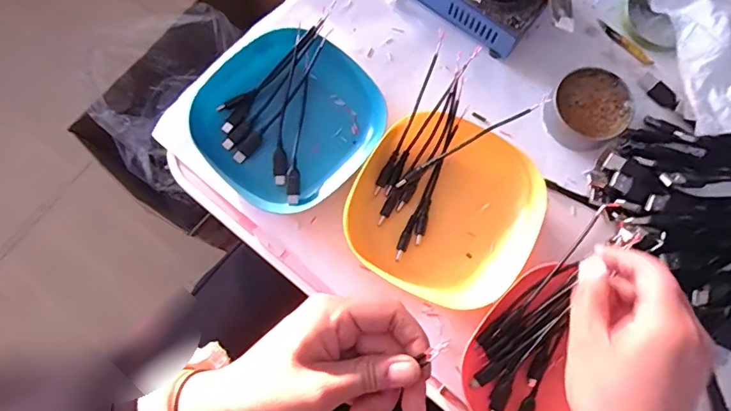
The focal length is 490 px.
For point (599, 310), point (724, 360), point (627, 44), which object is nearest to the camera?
point (599, 310)

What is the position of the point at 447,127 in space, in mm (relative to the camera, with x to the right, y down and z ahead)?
(66, -63, 389)

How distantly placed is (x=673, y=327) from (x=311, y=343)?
0.192 meters

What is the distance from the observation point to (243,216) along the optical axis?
1.302ft

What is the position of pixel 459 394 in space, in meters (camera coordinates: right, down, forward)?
(0.071, 0.141, 0.364)

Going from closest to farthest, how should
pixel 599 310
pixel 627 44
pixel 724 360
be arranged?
pixel 599 310 → pixel 724 360 → pixel 627 44

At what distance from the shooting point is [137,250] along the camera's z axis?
3.615ft

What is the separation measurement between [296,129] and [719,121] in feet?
1.131

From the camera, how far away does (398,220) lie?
0.395m

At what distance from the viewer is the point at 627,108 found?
39.5cm

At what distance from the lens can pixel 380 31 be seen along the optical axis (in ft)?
1.437

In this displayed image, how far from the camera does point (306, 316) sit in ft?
0.922

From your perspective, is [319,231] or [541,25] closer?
[319,231]

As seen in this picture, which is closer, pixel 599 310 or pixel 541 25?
pixel 599 310

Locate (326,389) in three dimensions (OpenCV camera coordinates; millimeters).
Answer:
(-21, 100, 265)

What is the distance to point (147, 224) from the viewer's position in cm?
104.5

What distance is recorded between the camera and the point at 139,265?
1129 millimetres

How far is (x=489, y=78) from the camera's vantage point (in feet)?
1.412

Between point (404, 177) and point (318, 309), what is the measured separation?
15.3 cm

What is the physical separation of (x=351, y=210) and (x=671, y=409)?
239mm

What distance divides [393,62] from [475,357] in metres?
0.258

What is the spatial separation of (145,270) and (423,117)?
974mm
